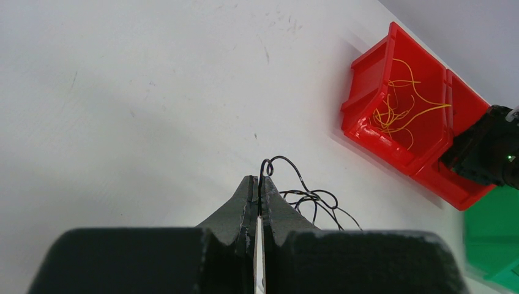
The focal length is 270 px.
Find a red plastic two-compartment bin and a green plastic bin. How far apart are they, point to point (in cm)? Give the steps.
Red plastic two-compartment bin: at (377, 70), depth ≈ 35.4 cm
Green plastic bin: at (492, 214), depth ≈ 40.6 cm
Offset across the image ≈ 29.0 cm
Depth offset = 40.6 - 35.4 = 5.2 cm
Total distance = √(offset across the image² + depth offset²) = √(29.0² + 5.2²) = 29.5 cm
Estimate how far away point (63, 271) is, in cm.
3.0
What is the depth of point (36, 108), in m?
0.220
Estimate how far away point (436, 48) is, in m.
0.587
